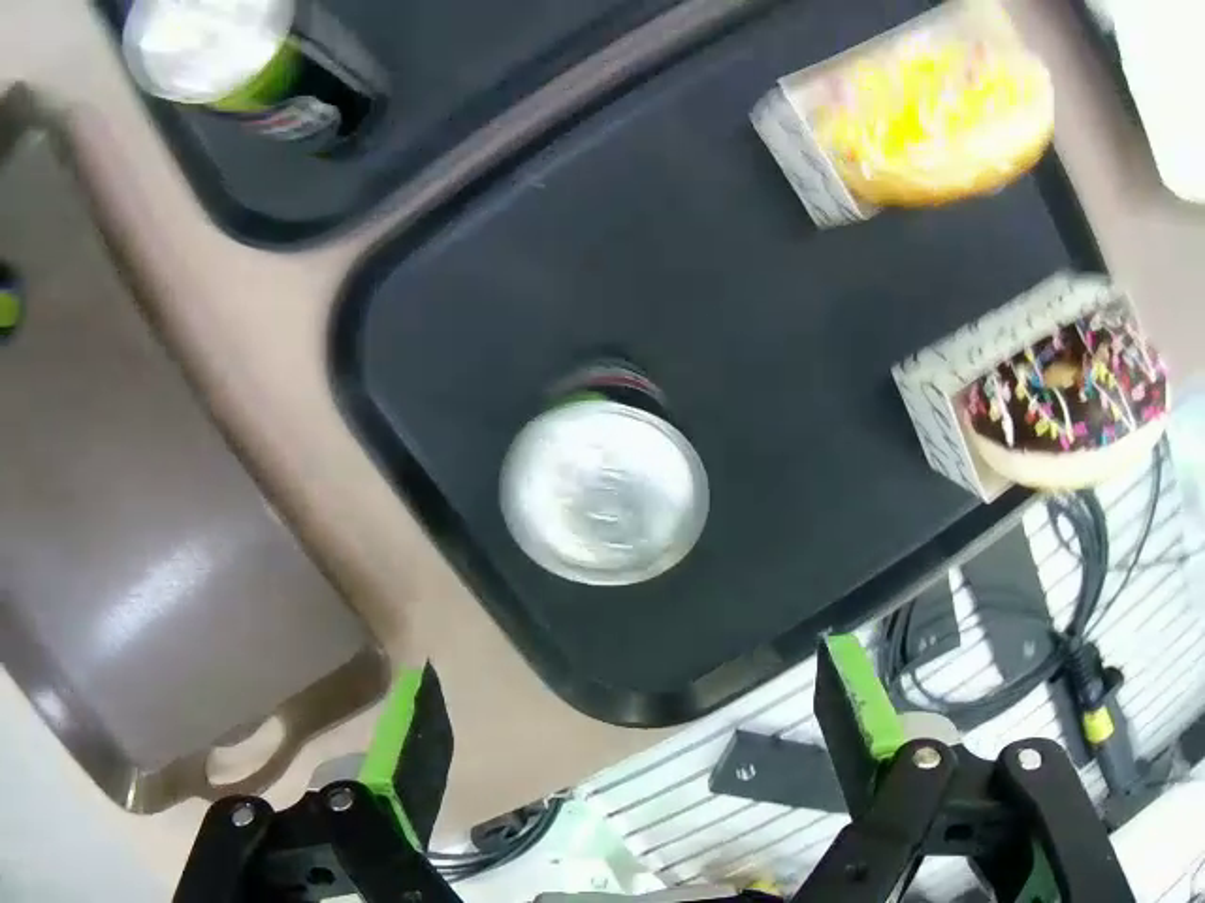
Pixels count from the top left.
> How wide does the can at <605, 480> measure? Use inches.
2.1 inches
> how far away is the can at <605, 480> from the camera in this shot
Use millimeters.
182 millimeters
